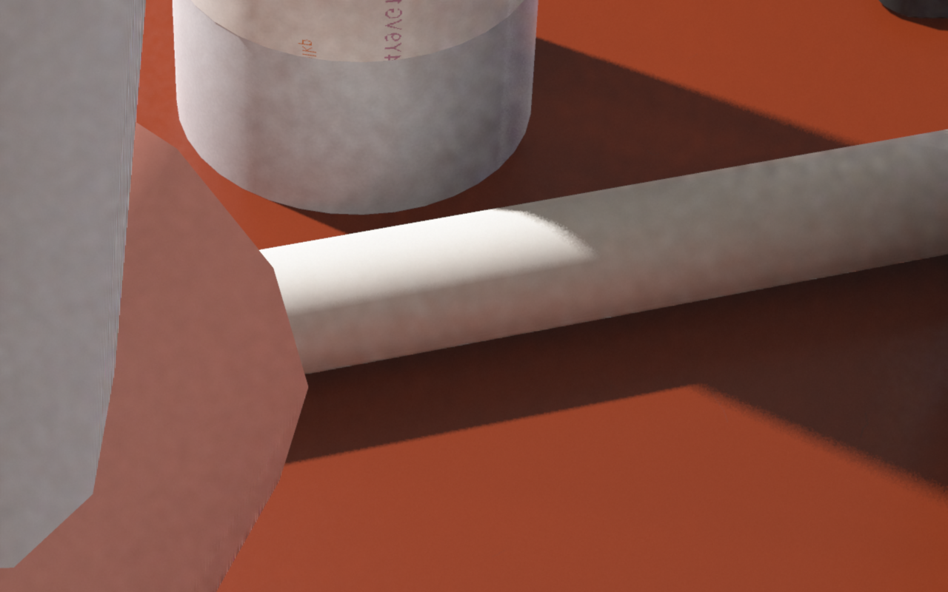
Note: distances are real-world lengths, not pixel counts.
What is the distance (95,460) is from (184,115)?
0.30 metres

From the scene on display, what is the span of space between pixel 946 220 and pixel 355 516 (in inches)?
5.29

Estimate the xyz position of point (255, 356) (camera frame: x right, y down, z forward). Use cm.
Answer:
(-2.6, 0.7, 33.9)

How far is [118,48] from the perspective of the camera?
26.2cm

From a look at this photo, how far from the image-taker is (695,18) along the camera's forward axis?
63.5 centimetres

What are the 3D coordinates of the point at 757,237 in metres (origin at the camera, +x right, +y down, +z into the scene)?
(0.055, -0.011, 0.552)

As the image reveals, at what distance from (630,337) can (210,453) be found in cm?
23.7

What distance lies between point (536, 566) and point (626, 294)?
6.2cm

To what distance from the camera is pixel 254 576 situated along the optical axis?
1.675 ft

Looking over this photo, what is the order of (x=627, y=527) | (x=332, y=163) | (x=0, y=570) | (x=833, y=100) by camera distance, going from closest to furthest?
(x=0, y=570)
(x=627, y=527)
(x=332, y=163)
(x=833, y=100)

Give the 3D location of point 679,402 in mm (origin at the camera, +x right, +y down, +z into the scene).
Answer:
(40, 20, 547)

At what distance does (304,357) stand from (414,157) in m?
0.06

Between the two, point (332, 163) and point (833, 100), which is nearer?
point (332, 163)

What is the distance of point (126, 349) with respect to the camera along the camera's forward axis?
1.047 feet

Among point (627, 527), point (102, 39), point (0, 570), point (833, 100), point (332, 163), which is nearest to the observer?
point (102, 39)

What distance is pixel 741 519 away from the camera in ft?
1.72

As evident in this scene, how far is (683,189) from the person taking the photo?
0.55m

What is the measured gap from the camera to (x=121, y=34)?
26.1cm

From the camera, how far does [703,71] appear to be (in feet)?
2.04

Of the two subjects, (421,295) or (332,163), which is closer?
(421,295)

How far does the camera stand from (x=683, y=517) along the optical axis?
525mm

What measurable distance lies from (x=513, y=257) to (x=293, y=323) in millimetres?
44
